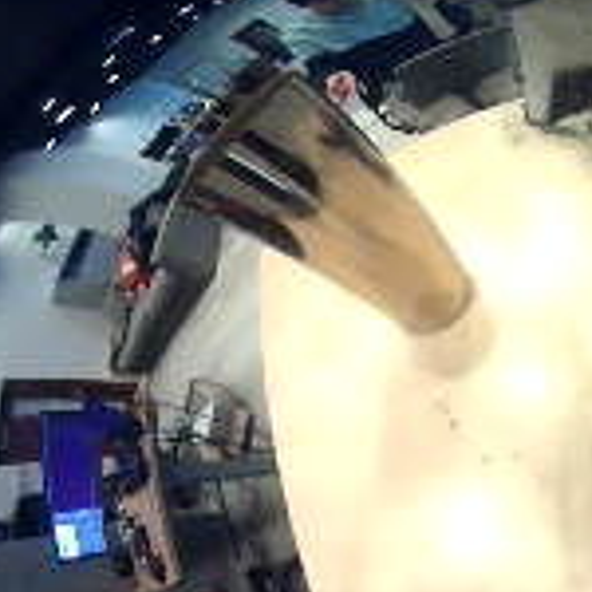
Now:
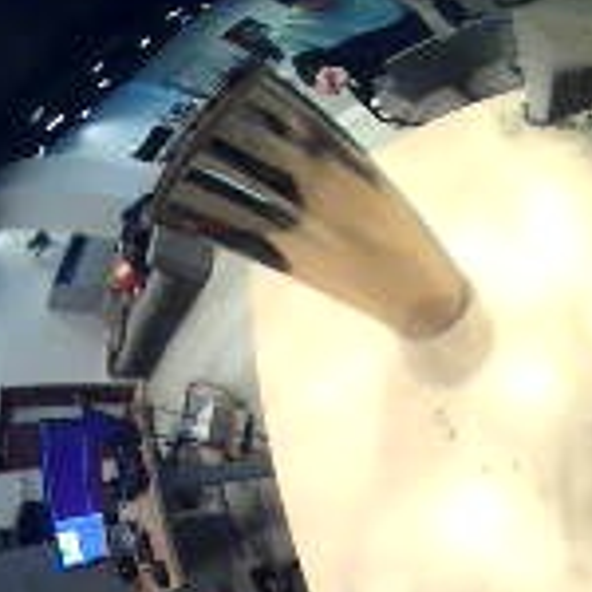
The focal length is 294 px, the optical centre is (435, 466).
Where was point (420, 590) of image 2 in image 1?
[418, 582]
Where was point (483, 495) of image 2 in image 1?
[483, 487]
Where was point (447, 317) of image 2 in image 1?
[450, 314]
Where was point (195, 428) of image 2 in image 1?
[195, 425]
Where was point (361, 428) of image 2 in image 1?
[364, 421]
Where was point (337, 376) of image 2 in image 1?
[342, 371]
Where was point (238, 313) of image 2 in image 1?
[242, 313]
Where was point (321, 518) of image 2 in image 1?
[322, 511]
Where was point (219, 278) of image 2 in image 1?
[223, 278]
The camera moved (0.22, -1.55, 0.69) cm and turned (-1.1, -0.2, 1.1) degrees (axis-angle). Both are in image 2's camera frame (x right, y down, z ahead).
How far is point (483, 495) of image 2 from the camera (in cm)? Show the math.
In image 1: (483, 487)
Lens distortion: small
Corrected for the turn = (483, 487) rotated by (1.1, 0.2, -1.1) degrees = (484, 480)
Parallax in y = 480 - 495 = -15 px
Pixels from centre = 480 - 466 = 14 px
Depth = (focal length · move down - pixels from centre · move ahead) / parallax = (294 · (-1.55) - 14 · 0.69) / (-15) = (-455.7 - 9.66) / (-15) = -465.36 / (-15) = 31.0 cm
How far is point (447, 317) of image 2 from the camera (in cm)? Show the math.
In image 1: (450, 314)
Lens distortion: too large to triangulate
Depth by eye ≈ 28.9 cm
